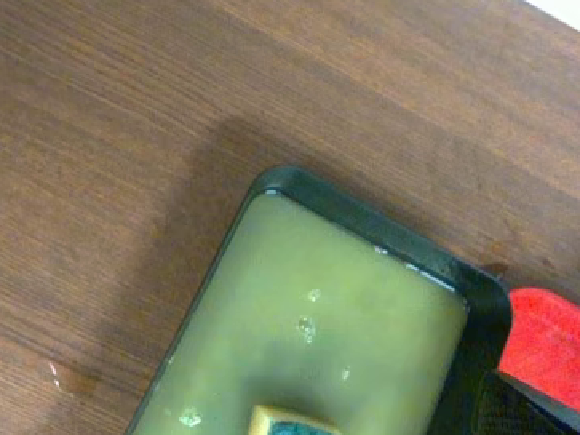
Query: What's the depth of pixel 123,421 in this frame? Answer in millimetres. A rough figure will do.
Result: Roughly 302 millimetres.
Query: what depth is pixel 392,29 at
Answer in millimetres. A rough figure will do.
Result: Somewhere near 426 millimetres.
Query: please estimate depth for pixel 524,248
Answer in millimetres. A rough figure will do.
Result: Roughly 418 millimetres from the viewpoint.
